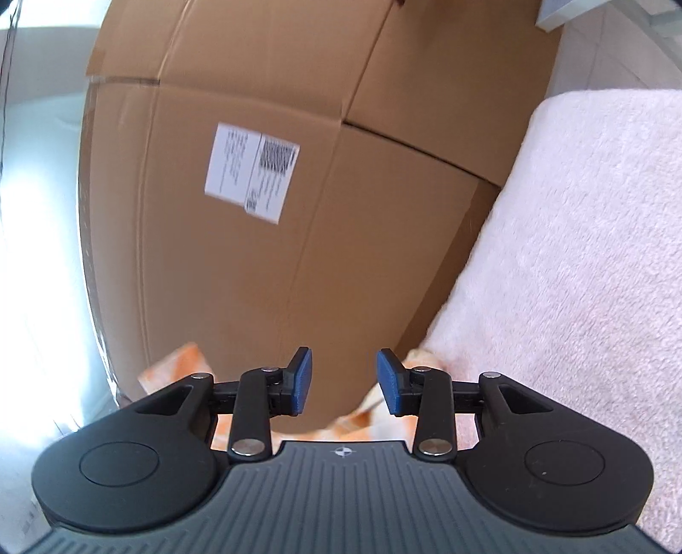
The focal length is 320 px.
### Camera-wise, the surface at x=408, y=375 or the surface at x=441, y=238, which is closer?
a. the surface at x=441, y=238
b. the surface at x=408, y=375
b

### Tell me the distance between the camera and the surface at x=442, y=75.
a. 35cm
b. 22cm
b

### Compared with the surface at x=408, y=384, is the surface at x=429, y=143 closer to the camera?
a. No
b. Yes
a

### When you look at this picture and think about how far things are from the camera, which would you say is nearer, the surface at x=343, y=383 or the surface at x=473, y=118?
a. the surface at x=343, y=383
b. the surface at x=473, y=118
b

